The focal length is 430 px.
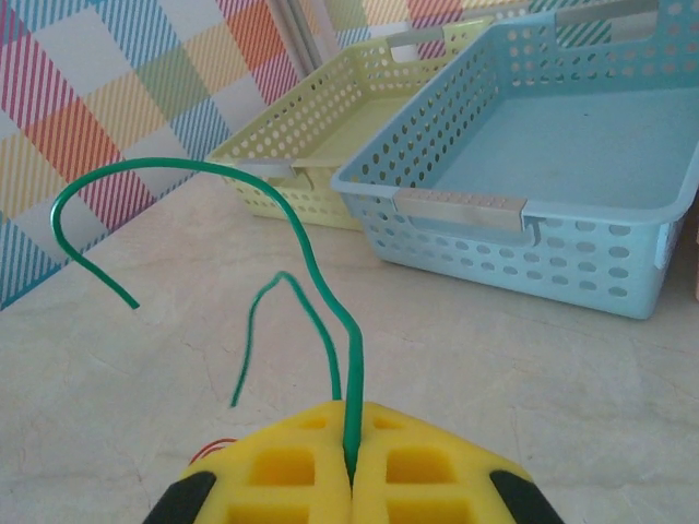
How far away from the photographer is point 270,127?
505mm

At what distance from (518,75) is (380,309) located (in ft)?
1.015

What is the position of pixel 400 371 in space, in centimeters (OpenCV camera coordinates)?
(3.5, 6.8, 27.1)

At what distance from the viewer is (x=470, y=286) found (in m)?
0.301

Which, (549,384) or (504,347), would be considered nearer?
(549,384)

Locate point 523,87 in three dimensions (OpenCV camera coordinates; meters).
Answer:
(0.191, -0.187, 0.454)

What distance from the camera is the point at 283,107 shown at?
20.41 inches

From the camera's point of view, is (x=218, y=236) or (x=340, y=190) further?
(x=218, y=236)

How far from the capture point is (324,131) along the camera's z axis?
1.862 ft

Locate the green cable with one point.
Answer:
(353, 371)

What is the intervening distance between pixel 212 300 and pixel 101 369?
11.6 cm

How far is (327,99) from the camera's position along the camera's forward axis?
56.5 cm

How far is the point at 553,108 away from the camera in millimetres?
427

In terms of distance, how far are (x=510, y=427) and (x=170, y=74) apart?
687 mm

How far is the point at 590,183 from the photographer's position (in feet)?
1.073

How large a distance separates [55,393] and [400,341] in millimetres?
320

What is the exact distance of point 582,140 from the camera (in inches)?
14.64

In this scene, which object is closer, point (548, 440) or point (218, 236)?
point (548, 440)
